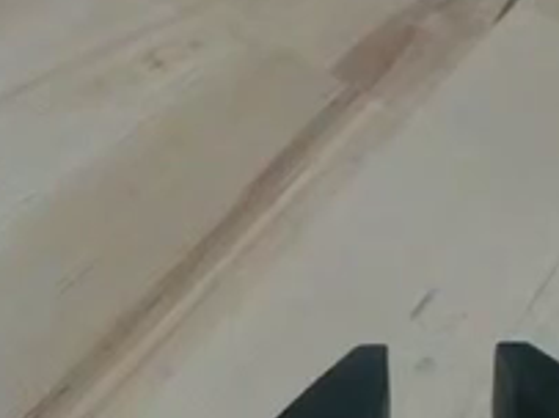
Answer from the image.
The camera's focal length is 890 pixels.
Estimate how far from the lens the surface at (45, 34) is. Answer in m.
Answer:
Around 0.210 metres.
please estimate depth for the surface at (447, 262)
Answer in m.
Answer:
Approximately 0.177 metres.
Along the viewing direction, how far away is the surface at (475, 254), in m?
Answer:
The depth is 0.179 metres.
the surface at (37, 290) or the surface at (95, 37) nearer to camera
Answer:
The closer one is the surface at (37, 290).
